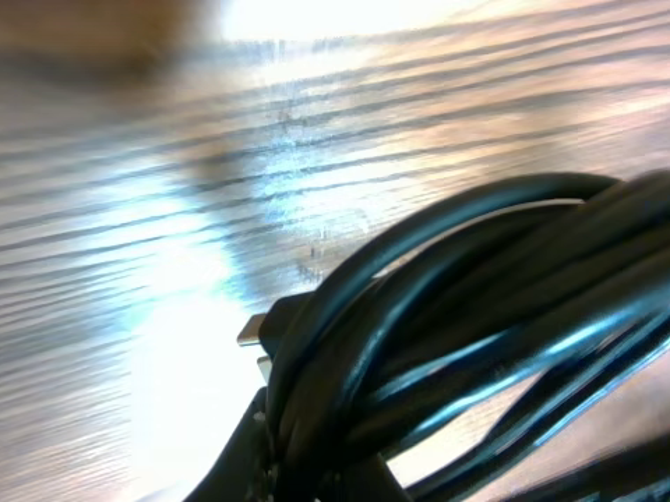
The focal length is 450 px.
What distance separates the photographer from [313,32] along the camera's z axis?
86 millimetres

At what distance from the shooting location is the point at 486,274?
0.251ft

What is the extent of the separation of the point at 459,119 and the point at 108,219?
0.275 feet

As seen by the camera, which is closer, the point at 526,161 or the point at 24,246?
the point at 24,246

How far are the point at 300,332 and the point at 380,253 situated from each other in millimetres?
20

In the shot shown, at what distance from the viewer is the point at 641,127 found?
0.439 ft

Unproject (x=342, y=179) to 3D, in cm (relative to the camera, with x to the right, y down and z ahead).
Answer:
(0.2, -1.7, 10.9)

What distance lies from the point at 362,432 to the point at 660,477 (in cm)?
39.5

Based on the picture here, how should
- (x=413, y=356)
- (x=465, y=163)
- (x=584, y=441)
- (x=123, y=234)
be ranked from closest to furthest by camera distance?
(x=413, y=356), (x=123, y=234), (x=465, y=163), (x=584, y=441)

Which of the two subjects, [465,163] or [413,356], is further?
[465,163]

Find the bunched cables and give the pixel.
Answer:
(493, 292)

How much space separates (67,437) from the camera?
0.14 meters

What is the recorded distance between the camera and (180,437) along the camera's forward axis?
0.15m

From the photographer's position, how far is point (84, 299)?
0.11m

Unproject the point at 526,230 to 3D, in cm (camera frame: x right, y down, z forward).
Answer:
(3.2, -0.3, 7.8)

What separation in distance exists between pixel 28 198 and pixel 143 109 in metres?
0.03

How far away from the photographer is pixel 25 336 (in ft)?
0.35

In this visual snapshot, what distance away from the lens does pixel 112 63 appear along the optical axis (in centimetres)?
7.7
